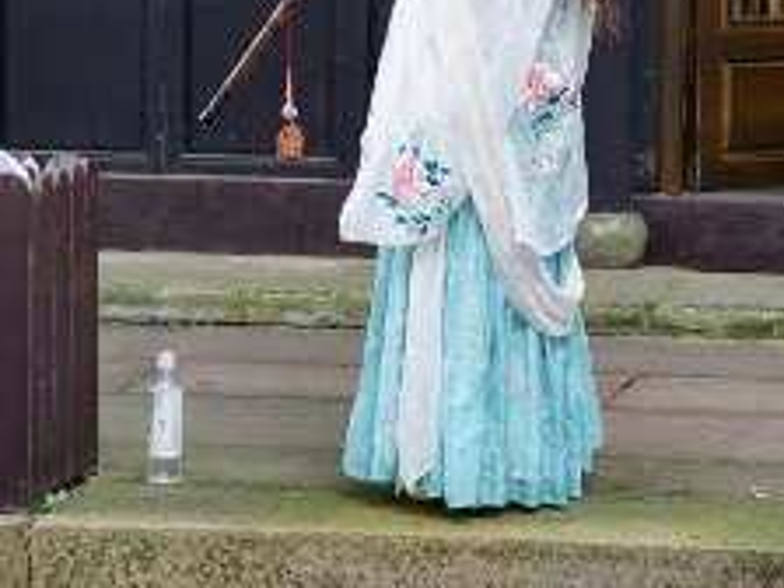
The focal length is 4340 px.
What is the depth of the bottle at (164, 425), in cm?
820.4
